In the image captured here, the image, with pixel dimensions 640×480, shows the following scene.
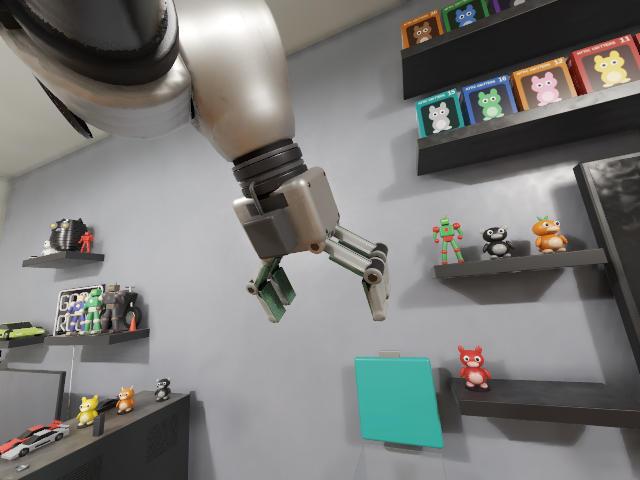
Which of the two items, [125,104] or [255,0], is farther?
[255,0]

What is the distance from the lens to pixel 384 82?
829 millimetres

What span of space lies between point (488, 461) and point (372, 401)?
291 mm

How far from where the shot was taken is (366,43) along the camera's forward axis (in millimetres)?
880

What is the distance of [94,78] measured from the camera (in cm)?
11.2

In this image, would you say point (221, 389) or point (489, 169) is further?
point (221, 389)

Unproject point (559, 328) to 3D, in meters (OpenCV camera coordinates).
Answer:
(0.559, 0.207, 0.564)

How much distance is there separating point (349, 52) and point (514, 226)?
32.21 inches

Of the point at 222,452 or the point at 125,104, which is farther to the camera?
the point at 222,452

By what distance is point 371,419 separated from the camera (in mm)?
603

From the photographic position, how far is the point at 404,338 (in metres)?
0.68

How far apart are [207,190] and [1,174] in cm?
184.7

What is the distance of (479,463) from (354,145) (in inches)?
36.58

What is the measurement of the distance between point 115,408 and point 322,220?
1027mm

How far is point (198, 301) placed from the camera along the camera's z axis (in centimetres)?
95.4

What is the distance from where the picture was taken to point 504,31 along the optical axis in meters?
0.60

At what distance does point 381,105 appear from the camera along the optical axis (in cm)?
81.8

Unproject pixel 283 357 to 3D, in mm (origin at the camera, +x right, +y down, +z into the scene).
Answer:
(-119, 384, 791)

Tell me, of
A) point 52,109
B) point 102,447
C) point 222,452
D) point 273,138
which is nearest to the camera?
point 273,138

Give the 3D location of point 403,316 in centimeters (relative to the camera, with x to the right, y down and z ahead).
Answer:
(23.7, 21.7, 68.5)

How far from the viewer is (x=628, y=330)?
488 mm

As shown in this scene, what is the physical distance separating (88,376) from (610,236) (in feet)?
6.17

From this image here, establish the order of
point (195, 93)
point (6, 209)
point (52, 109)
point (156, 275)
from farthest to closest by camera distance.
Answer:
point (6, 209)
point (52, 109)
point (156, 275)
point (195, 93)
